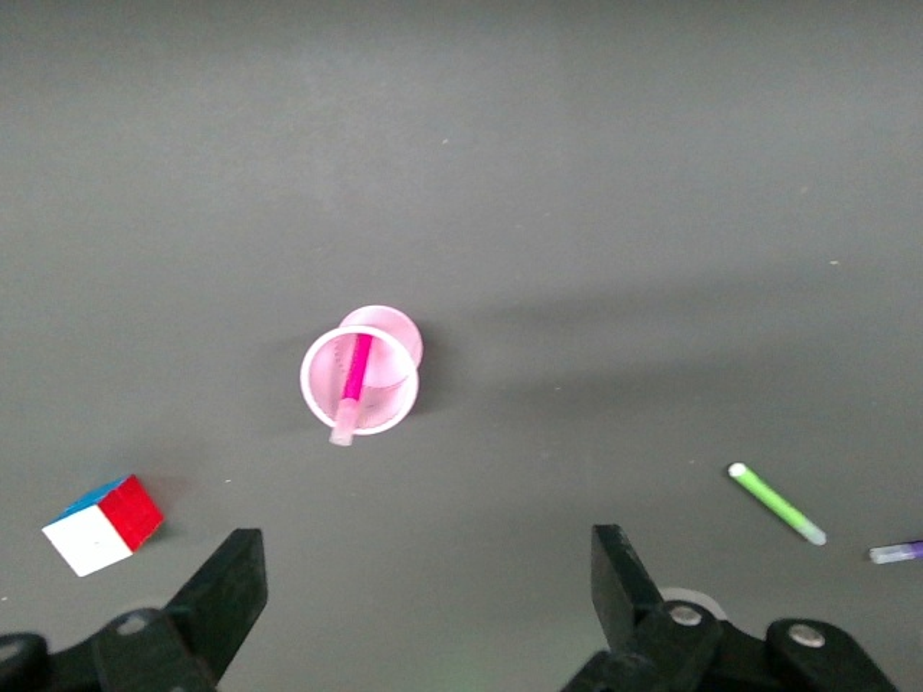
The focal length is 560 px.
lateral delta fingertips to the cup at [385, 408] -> left by 5.8 centimeters
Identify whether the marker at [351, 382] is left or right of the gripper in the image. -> left
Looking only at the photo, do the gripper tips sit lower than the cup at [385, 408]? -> yes
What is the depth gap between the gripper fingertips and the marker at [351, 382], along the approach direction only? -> around 29.2 centimeters
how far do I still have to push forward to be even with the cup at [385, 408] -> around 31.1 centimeters
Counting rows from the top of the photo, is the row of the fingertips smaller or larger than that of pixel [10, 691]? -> smaller
